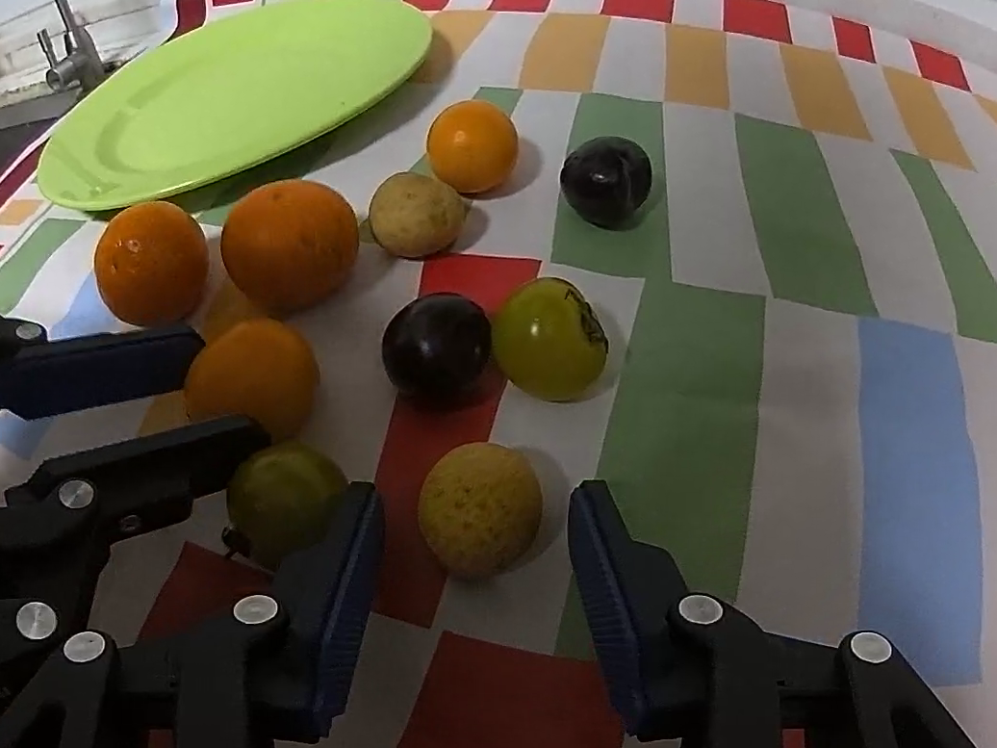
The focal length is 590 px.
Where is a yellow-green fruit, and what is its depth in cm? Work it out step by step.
Position in the image: (480, 500)
Edges: (430, 548), (531, 466)
Size in pixels = sqrt((531 - 430)^2 + (548 - 466)^2) = 130 px
Actual size: about 2.6 cm
Distance = focal length * actual size / size in pixels = 590 * 2.6 / 130 = 11.8 cm
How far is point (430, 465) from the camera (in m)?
0.138
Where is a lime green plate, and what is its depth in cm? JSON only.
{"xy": [256, 83], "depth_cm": 28.1}
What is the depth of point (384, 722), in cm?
10.1
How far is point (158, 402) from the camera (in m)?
0.156
